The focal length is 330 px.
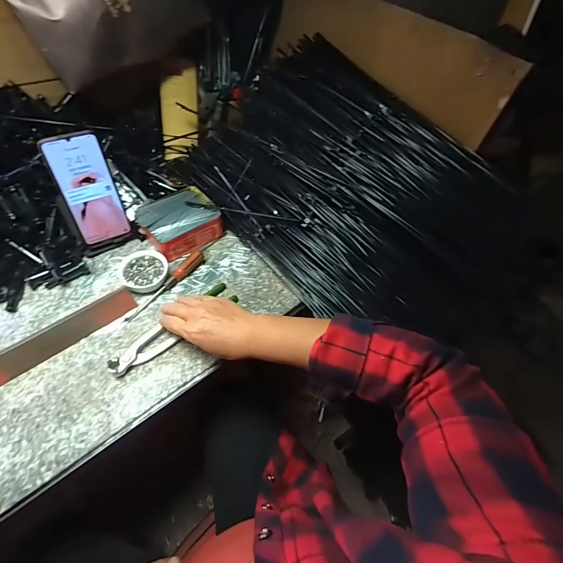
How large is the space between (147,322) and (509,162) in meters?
0.671

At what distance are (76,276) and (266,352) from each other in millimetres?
350

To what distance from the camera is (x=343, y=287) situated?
0.536m

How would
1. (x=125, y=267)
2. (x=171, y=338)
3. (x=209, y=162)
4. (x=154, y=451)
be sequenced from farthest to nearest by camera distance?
(x=154, y=451)
(x=209, y=162)
(x=125, y=267)
(x=171, y=338)

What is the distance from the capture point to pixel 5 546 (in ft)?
1.916

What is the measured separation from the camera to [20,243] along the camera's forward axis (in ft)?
1.687

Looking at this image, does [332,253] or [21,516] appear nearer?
[332,253]

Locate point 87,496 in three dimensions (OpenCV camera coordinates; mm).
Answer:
(-441, 486, 722)

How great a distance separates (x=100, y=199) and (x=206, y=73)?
0.383 metres

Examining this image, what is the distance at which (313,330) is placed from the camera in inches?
14.98

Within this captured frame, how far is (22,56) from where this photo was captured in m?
0.581

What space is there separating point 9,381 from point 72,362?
0.077 metres

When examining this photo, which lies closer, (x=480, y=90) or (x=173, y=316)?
(x=173, y=316)

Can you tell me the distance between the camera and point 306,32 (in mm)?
698

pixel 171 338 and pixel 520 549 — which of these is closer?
pixel 520 549

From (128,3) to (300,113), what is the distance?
325mm

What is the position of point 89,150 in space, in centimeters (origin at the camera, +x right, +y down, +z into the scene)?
(-28.6, -19.5, 47.3)

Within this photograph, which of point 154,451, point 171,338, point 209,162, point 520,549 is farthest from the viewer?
point 154,451

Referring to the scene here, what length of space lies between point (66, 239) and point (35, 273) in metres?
0.071

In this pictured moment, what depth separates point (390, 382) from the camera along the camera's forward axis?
32.9 cm

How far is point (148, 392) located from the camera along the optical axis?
1.396ft

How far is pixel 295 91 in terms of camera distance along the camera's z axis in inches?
23.36

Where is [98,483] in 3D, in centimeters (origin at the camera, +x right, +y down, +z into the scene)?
(-42.9, 47.1, 74.5)
